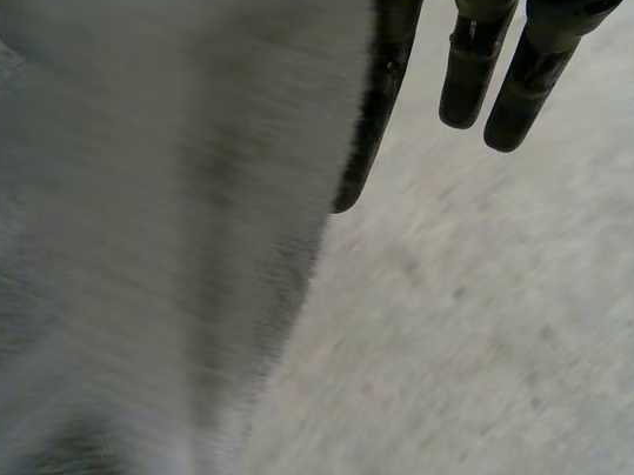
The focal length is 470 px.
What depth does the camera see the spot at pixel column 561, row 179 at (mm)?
Roughly 562 mm.
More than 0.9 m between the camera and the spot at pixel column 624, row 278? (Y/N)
N.
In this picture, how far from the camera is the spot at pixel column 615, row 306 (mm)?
Roughly 525 mm.
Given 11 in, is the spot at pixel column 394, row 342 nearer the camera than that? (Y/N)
N.
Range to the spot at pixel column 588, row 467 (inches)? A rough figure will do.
Roughly 19 in.
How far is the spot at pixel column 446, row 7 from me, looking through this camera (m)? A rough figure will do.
Roughly 0.62 m.
